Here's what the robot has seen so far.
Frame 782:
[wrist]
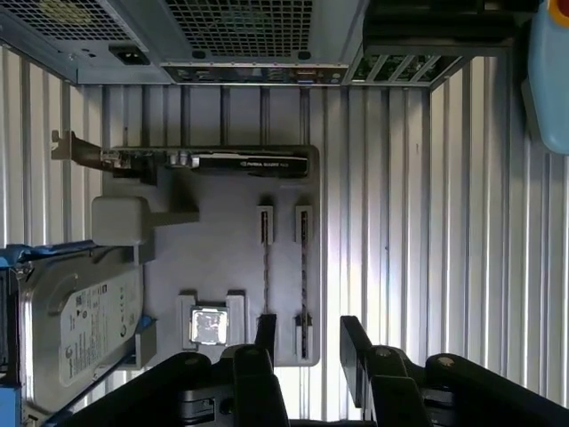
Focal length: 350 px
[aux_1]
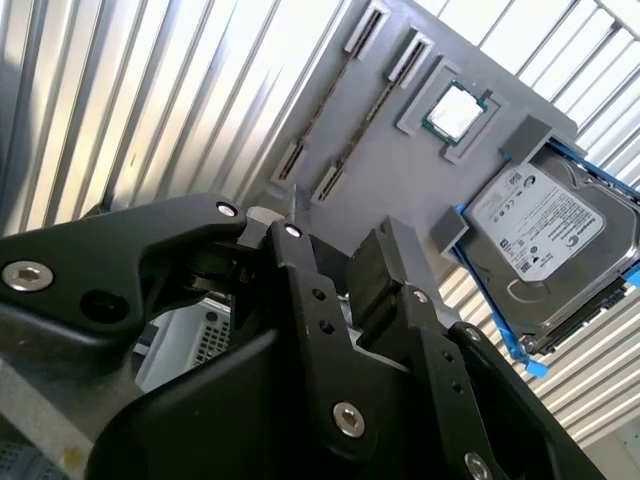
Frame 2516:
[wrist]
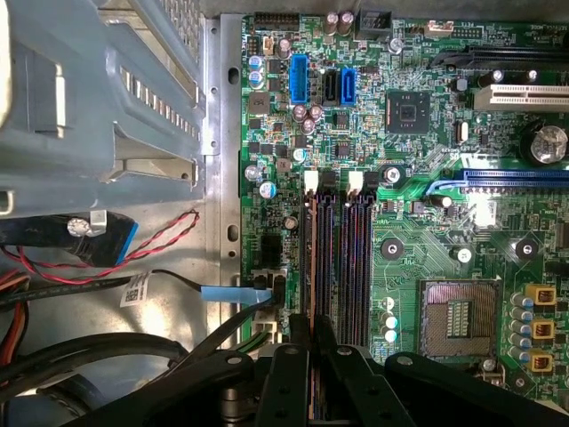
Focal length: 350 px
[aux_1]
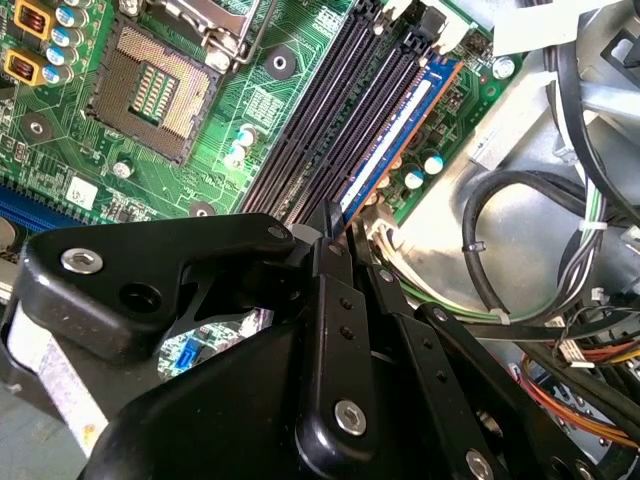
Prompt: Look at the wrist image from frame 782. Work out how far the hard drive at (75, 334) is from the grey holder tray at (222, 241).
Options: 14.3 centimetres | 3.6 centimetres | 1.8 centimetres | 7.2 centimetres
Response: 14.3 centimetres

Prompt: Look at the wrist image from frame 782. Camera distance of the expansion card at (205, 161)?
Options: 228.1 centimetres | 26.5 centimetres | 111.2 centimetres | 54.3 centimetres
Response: 26.5 centimetres

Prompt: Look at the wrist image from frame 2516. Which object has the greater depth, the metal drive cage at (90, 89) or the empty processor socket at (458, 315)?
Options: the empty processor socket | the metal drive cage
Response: the empty processor socket

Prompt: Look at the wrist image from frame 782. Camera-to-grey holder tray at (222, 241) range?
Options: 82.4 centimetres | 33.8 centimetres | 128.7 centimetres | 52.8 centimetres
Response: 33.8 centimetres

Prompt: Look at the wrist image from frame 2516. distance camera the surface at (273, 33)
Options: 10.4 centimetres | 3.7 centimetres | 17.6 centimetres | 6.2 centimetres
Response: 17.6 centimetres

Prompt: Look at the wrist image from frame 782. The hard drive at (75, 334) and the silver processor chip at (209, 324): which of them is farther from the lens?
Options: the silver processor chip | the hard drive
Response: the silver processor chip

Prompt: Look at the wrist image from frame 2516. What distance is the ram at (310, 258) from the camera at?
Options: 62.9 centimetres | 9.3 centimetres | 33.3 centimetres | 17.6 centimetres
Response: 17.6 centimetres

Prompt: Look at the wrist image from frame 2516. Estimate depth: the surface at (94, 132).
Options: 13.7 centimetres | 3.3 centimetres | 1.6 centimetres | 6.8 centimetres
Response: 6.8 centimetres

